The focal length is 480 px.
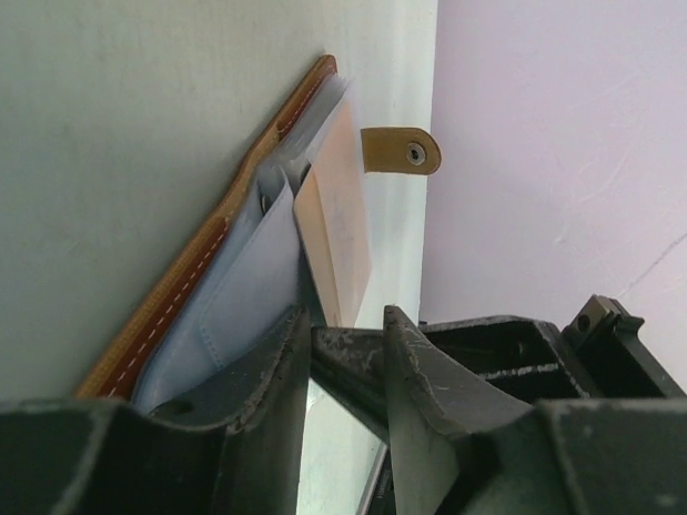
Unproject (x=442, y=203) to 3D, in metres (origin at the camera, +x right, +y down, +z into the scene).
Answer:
(0.129, -0.070, 0.620)

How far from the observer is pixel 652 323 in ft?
1.912

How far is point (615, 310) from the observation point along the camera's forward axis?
155mm

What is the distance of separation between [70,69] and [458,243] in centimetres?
58.9

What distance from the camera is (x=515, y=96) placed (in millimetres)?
563

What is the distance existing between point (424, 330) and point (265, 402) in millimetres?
99

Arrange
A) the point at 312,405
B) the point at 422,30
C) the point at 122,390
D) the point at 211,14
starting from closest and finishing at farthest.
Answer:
1. the point at 122,390
2. the point at 211,14
3. the point at 312,405
4. the point at 422,30

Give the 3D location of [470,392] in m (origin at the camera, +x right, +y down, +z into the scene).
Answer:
(0.021, 0.023, 0.080)

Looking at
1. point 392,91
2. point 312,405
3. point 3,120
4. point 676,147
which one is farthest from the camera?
point 676,147

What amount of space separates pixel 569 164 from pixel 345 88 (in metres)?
0.470

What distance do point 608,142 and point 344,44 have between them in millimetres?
467

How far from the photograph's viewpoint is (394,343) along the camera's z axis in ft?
0.364

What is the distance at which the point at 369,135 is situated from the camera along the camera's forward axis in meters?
0.225

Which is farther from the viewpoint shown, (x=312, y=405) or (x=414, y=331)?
(x=312, y=405)

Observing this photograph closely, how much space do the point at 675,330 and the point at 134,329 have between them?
66.8 centimetres

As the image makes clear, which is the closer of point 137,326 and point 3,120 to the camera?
point 3,120

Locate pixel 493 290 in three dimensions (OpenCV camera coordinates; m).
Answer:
(0.200, 0.044, 0.631)

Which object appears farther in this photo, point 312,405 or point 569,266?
point 569,266

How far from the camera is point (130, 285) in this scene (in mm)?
87

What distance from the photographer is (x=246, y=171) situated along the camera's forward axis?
0.397 ft

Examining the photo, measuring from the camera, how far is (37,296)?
69mm

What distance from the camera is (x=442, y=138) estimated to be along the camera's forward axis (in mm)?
597

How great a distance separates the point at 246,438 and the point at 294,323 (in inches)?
2.51
